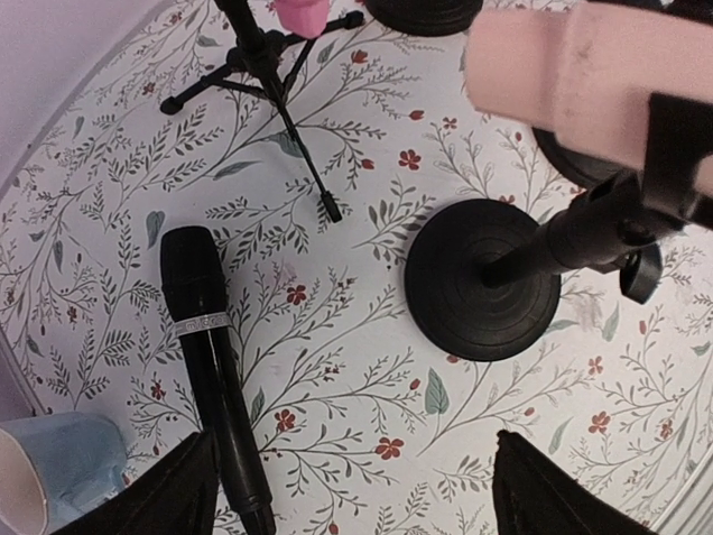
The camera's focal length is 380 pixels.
depth of the surface at (571, 482) = 0.064 metres
3D distance between the surface at (185, 16) and the surface at (178, 64) = 0.070 metres
the surface at (655, 151) distance to camera = 0.047 metres
